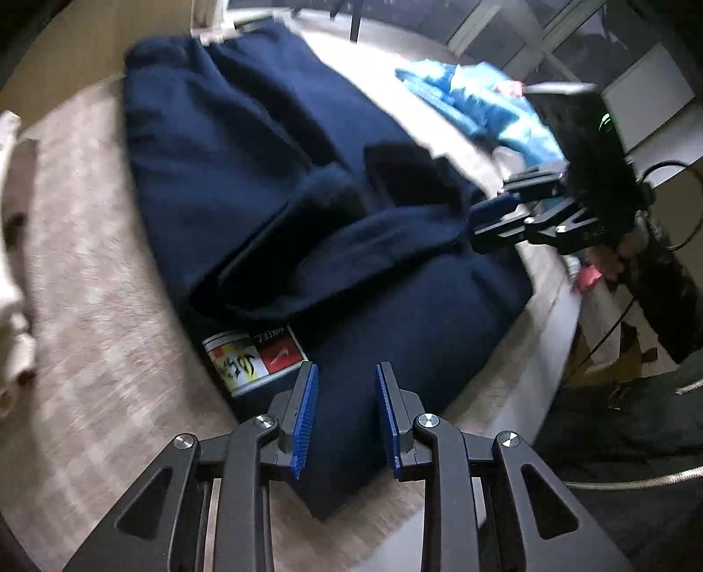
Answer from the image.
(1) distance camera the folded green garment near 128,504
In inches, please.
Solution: folded green garment not visible
(2) whether the spot at pixel 425,222 is farther from the viewer than the spot at pixel 193,171
Write 1 for yes and 0 for no.
Solution: 1
(3) At which pixel can you see a navy garment, and how far away, in inches?
Solution: 246,145, 6.1 in
(4) Tell me how far into the scene the spot at pixel 354,237 sits, measured from the camera. In inches, please.
Solution: 6.0
